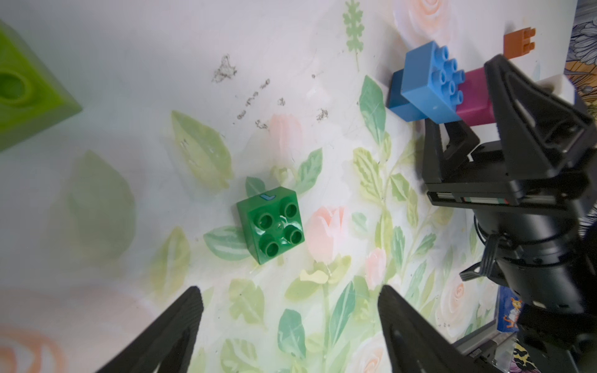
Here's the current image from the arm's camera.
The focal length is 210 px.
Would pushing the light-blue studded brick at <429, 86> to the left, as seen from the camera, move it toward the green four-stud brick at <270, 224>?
yes
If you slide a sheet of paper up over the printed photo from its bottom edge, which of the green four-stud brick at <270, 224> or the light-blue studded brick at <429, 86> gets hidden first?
the green four-stud brick
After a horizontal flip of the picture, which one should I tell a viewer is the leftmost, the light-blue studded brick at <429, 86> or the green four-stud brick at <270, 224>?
the light-blue studded brick
